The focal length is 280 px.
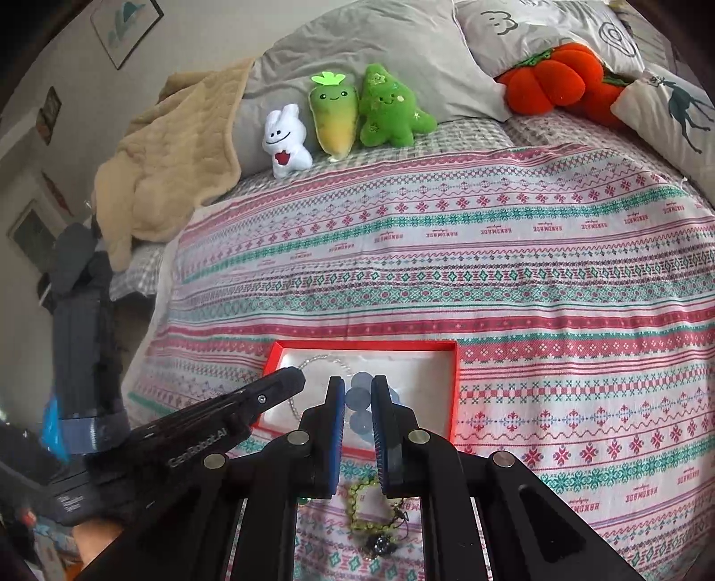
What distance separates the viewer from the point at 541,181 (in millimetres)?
292

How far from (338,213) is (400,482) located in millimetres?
397

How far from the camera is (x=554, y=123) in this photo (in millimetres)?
389

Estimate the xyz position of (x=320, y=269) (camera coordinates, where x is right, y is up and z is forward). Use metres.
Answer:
(-0.051, 0.058, 0.356)

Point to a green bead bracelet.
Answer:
(364, 505)

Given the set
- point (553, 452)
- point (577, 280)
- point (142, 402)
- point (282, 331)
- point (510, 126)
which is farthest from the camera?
point (510, 126)

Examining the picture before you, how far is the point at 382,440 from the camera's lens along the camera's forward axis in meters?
0.079

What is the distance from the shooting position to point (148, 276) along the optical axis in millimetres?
729

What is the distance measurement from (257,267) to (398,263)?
242mm

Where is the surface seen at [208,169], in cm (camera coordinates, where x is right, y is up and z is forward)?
(-45.3, 43.8, 65.8)

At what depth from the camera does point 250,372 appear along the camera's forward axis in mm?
310

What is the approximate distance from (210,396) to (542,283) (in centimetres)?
41.4

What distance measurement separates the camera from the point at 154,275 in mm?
710

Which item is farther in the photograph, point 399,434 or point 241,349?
point 241,349

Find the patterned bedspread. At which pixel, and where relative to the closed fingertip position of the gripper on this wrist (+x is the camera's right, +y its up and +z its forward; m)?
(536,268), offset (0.198, 0.087, 0.131)

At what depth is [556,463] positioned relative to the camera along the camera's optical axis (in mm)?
155

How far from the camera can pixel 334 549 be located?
172mm

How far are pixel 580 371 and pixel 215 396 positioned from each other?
401mm

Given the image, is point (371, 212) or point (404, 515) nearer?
point (404, 515)

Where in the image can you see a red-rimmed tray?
(428,387)
